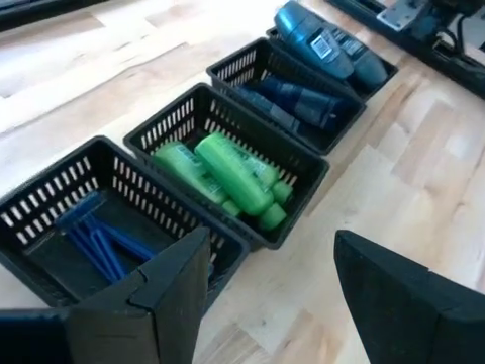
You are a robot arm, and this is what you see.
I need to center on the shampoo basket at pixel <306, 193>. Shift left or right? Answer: Right
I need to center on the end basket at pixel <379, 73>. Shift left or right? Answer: Right
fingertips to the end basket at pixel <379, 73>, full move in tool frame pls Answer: Right by 16.2 centimeters, up by 4.8 centimeters, forward by 34.4 centimeters
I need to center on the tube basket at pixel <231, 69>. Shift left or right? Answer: Left
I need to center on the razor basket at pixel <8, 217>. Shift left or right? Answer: Left
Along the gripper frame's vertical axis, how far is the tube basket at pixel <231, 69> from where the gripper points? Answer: Up by 5.3 centimeters
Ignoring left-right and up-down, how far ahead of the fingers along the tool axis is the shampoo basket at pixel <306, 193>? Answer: 18.3 centimeters
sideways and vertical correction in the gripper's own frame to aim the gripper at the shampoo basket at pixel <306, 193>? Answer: Right by 4.7 centimeters, down by 5.4 centimeters
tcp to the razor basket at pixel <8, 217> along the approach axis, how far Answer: 11.5 centimeters
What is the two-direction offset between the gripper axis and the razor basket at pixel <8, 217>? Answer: Left by 18.1 centimeters, down by 4.6 centimeters
